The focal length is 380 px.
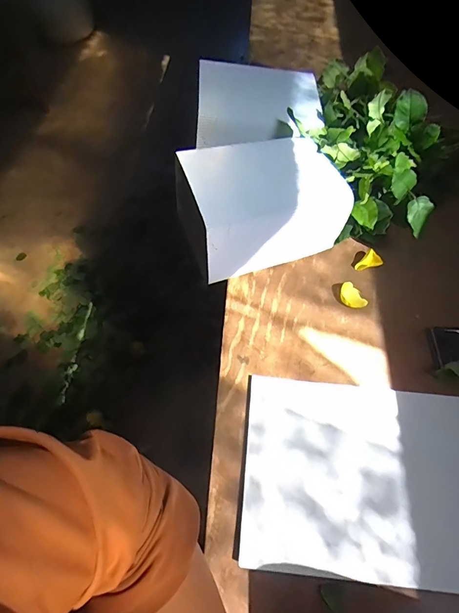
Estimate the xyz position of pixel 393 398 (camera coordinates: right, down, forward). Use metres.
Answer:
(0.212, 0.118, 0.486)

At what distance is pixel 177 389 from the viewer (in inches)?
55.06

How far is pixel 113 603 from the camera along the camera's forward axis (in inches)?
9.07

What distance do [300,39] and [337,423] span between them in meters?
0.95

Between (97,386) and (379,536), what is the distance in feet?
3.85

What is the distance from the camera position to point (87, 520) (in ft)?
0.63

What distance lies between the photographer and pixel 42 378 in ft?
4.61

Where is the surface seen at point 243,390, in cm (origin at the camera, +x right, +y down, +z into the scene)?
(1.9, 11.1, 49.6)

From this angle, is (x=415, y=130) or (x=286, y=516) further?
(x=415, y=130)

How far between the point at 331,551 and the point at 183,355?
1061 millimetres

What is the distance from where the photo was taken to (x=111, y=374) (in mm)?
1406

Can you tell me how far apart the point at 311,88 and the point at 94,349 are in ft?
3.76

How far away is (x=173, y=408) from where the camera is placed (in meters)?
1.38

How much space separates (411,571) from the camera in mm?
392

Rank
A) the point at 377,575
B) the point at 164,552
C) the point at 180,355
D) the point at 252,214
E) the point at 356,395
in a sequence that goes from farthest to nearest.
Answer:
the point at 180,355 → the point at 252,214 → the point at 356,395 → the point at 377,575 → the point at 164,552

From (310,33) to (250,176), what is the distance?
0.70 metres

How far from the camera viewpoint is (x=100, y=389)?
138.8 cm

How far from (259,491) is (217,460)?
0.06m

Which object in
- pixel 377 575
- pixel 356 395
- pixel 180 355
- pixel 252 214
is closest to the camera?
pixel 377 575

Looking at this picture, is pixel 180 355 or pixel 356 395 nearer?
pixel 356 395

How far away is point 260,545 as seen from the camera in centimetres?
40.0

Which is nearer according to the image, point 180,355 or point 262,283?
point 262,283

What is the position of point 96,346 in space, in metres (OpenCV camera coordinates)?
(-0.505, 0.152, 1.434)
